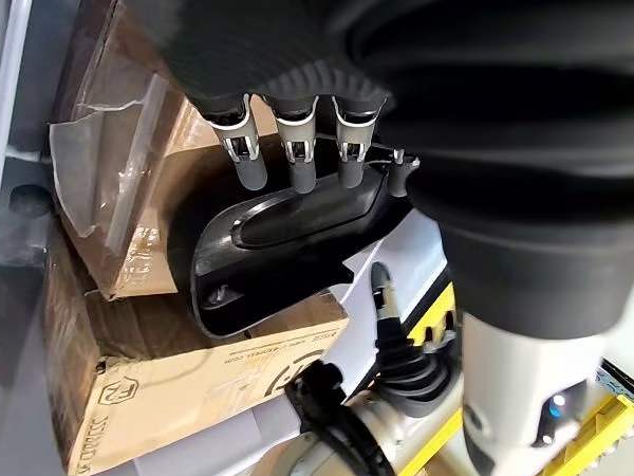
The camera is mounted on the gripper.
<question>The point at <370, 96> to the point at <171, 378>, how far (mm)? No need to be exact.</question>
<answer>357</answer>
<question>Give me the range from the camera to the point at <171, 378>. Measure in mm. No need to be exact.</question>
<answer>344</answer>
<question>Give the depth of the point at <278, 79> relative to the camera. Measure in mm. No need to be exact.</question>
<answer>79</answer>
<question>How much larger is the depth of the point at <265, 241> than that of the point at <370, 96> (mm)? No need to be exact.</question>
<answer>300</answer>
<question>Going by depth from the camera, is the point at <517, 397> the nearer one relative to the point at <390, 449>? (Y/N)</question>
<answer>Y.</answer>
<question>If you measured straight from the point at <517, 397> to the point at <390, 449> with a ruler, what would you get (mm)? No need to be exact.</question>
<answer>192</answer>
<question>In this picture, how far from the camera is the point at <502, 421> (mm)? No need to be exact.</question>
<answer>91</answer>
